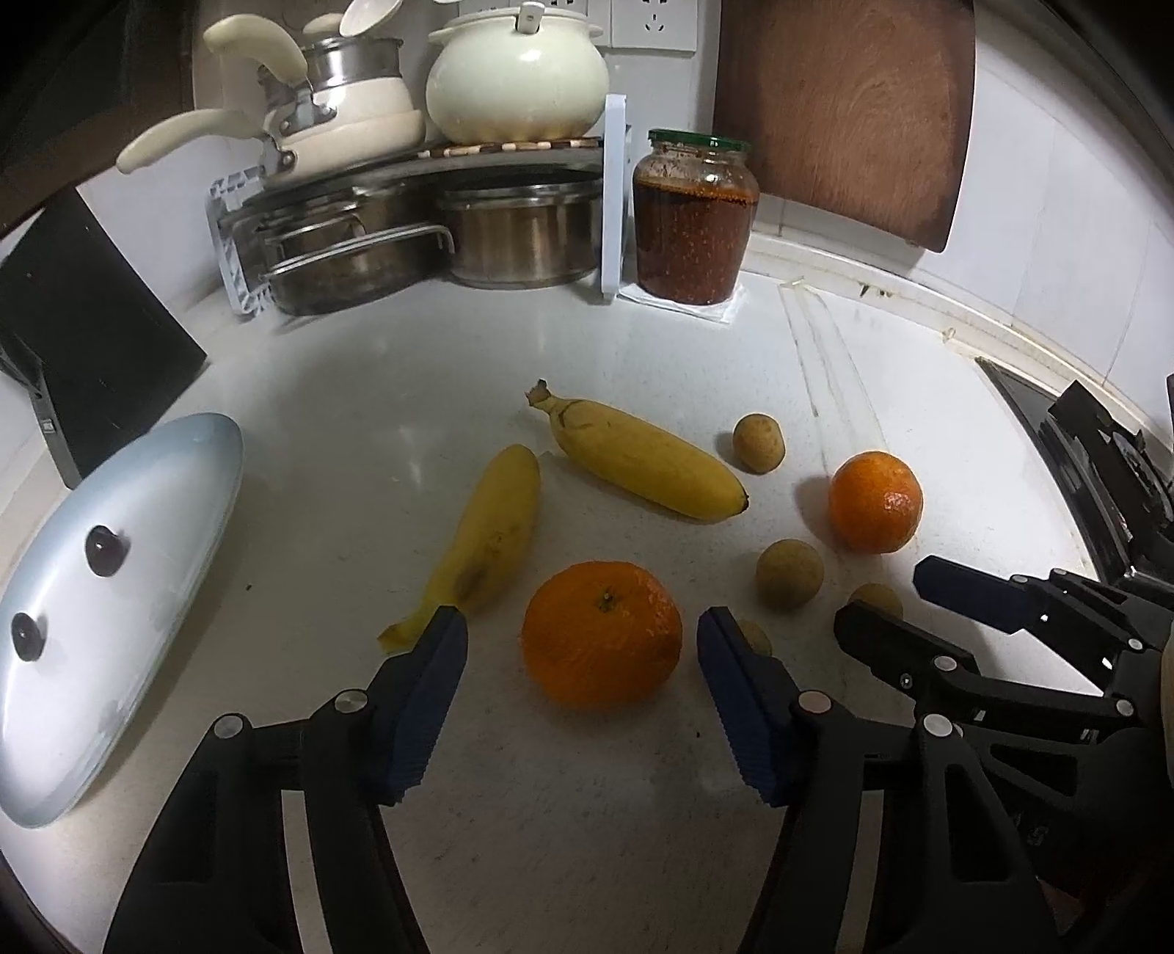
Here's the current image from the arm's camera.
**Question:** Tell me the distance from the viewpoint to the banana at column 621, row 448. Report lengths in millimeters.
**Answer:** 185 mm or so.

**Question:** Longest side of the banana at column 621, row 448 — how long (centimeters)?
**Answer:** Estimated 9.4 cm.

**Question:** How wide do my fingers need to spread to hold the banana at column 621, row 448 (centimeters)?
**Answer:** Probably around 3.0 cm.

